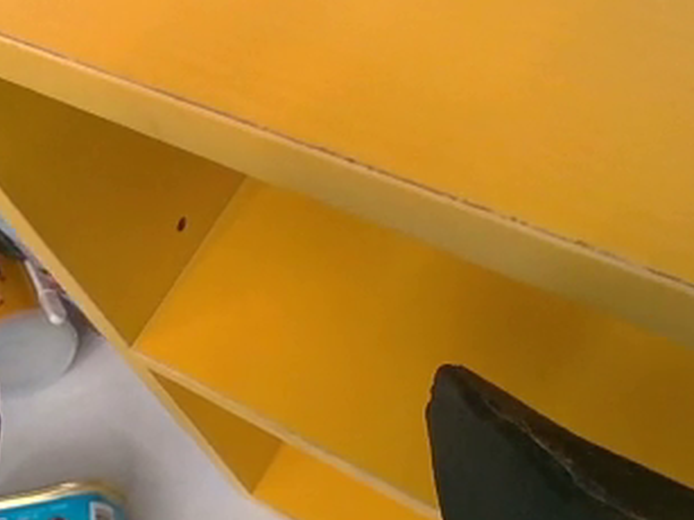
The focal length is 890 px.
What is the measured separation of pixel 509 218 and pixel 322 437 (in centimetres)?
16.8

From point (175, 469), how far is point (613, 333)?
0.883 ft

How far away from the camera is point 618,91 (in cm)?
10.8

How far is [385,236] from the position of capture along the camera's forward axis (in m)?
0.288

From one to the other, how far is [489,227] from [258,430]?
12.55 inches

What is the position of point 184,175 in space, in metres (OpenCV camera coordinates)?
(-0.051, -0.026, 0.270)

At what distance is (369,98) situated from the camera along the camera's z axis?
0.371 feet

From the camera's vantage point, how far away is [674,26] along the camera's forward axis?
0.112 m

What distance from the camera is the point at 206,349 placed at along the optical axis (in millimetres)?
276

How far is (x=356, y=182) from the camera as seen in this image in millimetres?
111

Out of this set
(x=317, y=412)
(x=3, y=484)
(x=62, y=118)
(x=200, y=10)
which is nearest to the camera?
(x=200, y=10)

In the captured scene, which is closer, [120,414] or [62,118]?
[62,118]

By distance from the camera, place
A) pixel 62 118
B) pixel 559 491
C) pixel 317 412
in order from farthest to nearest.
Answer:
pixel 317 412 → pixel 62 118 → pixel 559 491

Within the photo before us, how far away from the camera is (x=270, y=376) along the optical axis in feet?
0.883

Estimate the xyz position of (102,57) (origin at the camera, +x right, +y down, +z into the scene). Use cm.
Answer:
(-3.5, -2.9, 12.3)

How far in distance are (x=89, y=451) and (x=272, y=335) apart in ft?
0.778

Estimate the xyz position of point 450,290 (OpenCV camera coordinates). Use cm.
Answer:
(3.1, 0.9, 27.6)

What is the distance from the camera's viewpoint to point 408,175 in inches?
4.20

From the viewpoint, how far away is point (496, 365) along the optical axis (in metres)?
0.263

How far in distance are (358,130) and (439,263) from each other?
0.174m

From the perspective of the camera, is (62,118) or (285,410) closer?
(62,118)

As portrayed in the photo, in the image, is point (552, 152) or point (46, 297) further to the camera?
point (46, 297)
